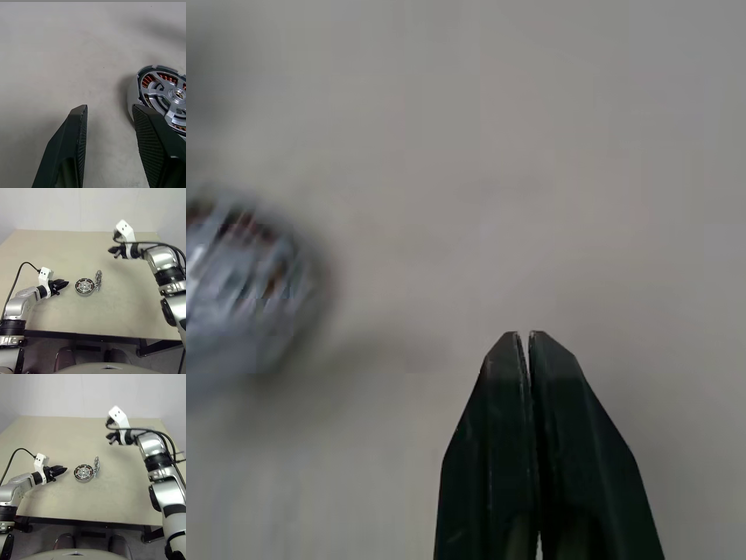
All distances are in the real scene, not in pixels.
- point (462, 522) to point (482, 387) straight line: 2 cm
- point (566, 474) depth (from camera): 6 cm
- direct distance point (531, 393)–point (491, 505): 2 cm
- depth reading for point (491, 505): 6 cm
